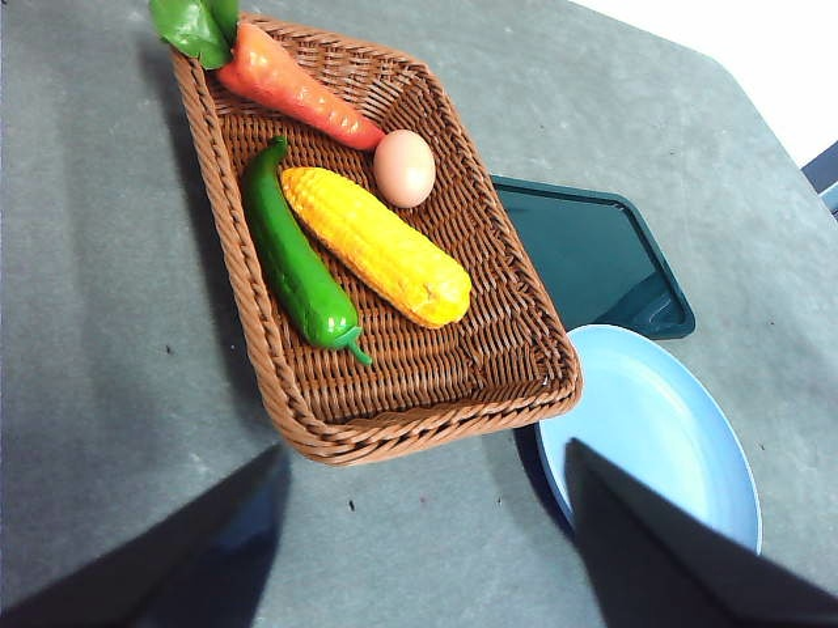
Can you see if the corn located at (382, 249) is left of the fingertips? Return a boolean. True
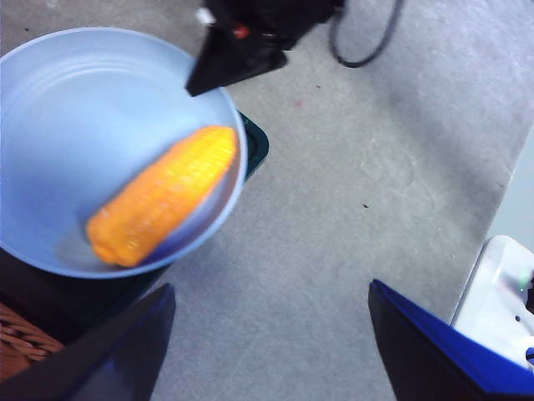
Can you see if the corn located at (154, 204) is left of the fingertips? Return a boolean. True
